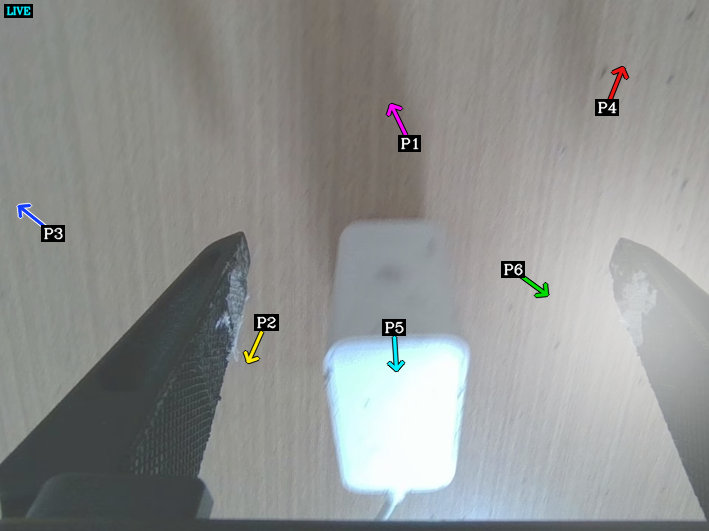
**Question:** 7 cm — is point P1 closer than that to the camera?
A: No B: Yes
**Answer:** A

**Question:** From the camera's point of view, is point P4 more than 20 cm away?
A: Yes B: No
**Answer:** B

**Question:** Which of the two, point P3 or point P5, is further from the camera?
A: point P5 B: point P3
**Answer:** B

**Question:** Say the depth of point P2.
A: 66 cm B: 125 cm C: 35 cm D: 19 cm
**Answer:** D

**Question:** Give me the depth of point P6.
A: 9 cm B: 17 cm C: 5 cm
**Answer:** B

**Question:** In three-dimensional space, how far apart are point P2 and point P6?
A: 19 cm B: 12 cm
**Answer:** B

